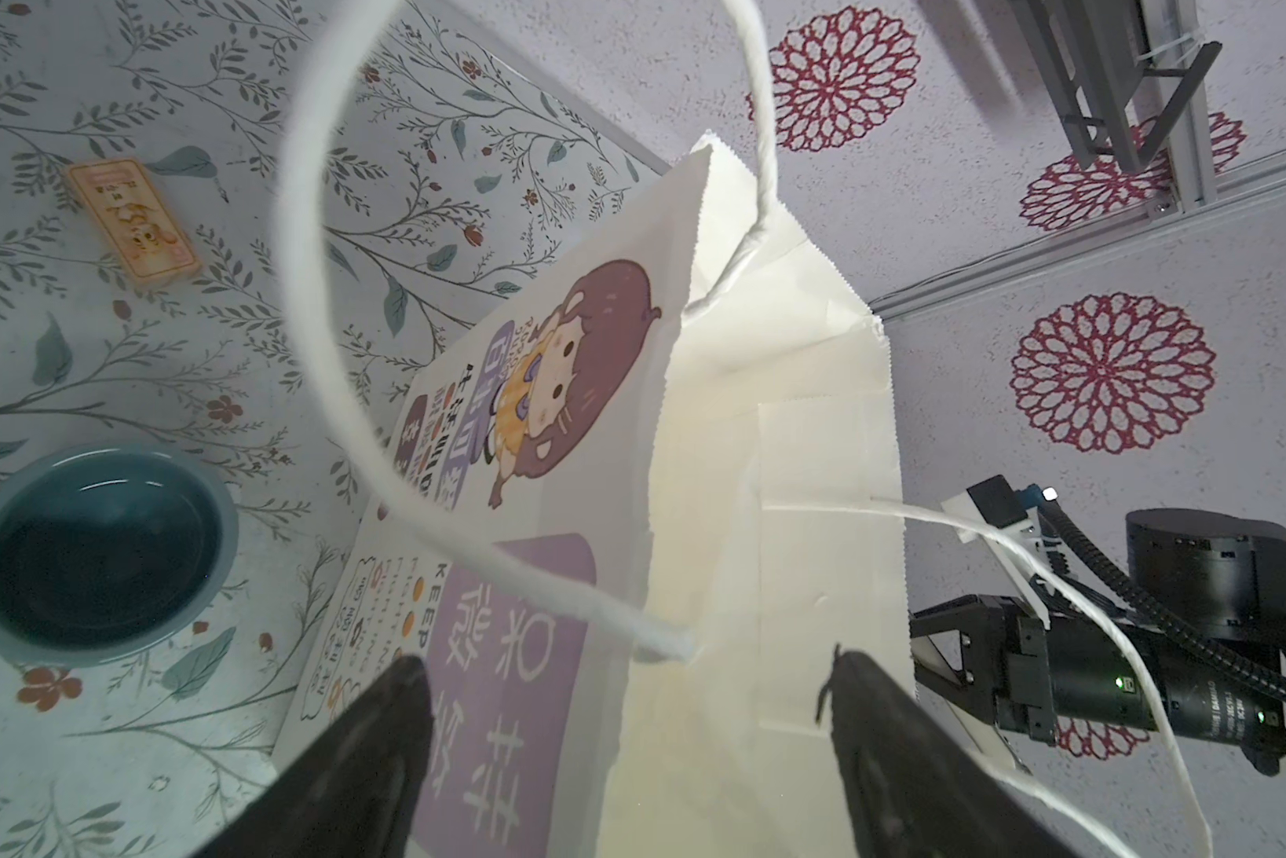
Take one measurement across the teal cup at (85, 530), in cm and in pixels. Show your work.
True size ~ 7.4 cm
Opposite edges: (59, 453), (127, 655)
Apparent size = sqrt((127 - 59)**2 + (655 - 453)**2) = 213 px
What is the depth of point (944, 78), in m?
0.542
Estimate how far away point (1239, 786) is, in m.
0.550
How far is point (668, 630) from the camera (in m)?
0.092
